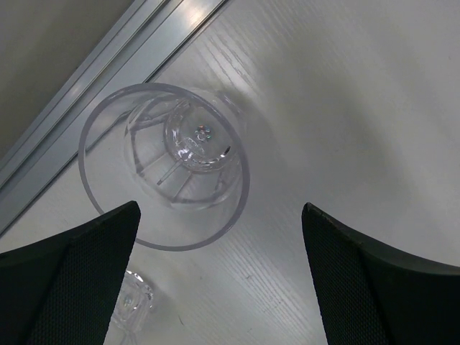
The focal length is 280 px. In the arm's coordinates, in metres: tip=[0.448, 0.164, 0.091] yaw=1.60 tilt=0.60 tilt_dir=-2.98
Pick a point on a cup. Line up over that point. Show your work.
Cup: pixel (164, 165)
Spot straight below the gripper: (231, 169)
Offset right in the picture ≈ -0.055 m
Offset up in the picture ≈ 0.001 m
Picture right, in the arm's axes = (cos(yaw), sin(yaw)) = (cos(1.60), sin(1.60)) = (-0.029, 1.000)
Picture up, in the arm's axes = (-sin(yaw), cos(yaw)) = (-1.000, -0.029)
Move = offset right × picture right + offset up × picture up = -0.055 × (-0.029, 1.000) + 0.001 × (-1.000, -0.029) = (0.001, -0.055) m
Goal = tip + move = (0.448, 0.164) + (0.001, -0.055) = (0.449, 0.109) m
Distance to move = √(0.001² + (-0.055)²) = 0.055 m
Lined up before moving (within 0.02 m)? 0.055 ≥ 0.02, so no
